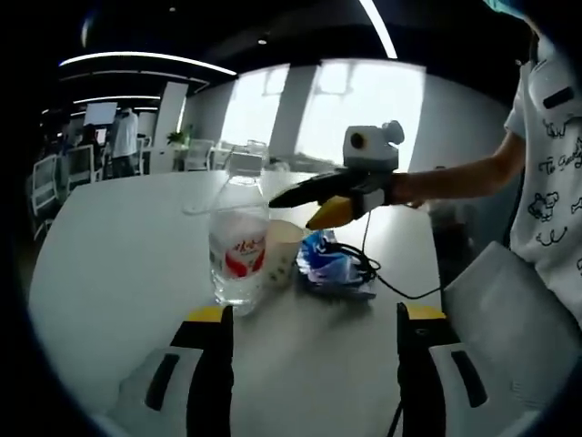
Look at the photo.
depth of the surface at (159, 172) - 87 inches
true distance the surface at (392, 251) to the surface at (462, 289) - 9 inches
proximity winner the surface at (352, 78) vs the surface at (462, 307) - the surface at (462, 307)
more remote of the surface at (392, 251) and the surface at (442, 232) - the surface at (442, 232)
